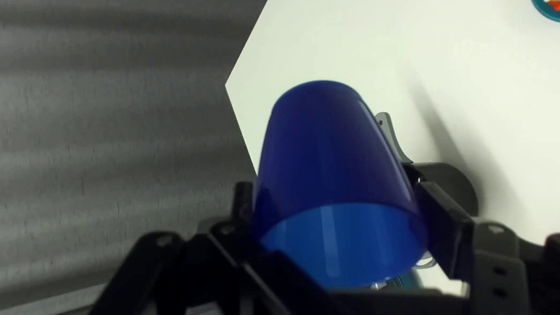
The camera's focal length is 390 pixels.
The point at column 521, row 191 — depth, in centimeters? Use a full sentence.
The estimated depth of the point at column 521, row 191 from the camera is 46.2 centimeters.
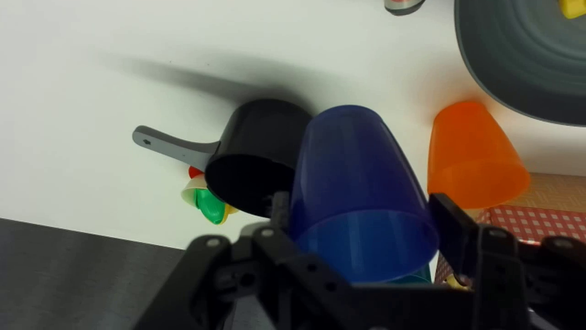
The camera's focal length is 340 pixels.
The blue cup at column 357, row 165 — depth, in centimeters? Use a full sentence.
The estimated depth of the blue cup at column 357, row 165 from the camera is 15.0 centimeters.
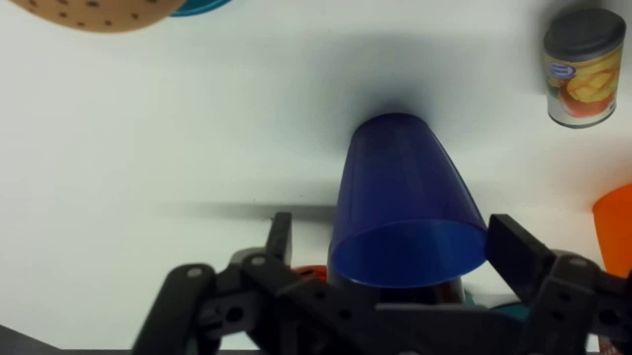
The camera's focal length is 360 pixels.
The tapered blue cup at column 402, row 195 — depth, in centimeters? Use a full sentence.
The estimated depth of the tapered blue cup at column 402, row 195 from the camera is 15.9 centimeters.
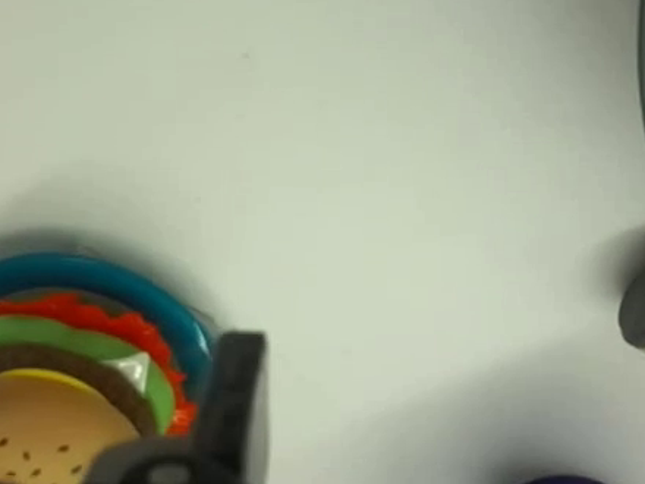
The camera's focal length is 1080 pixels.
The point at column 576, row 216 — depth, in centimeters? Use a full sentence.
The estimated depth of the point at column 576, row 216 from the camera is 31.4 centimeters.
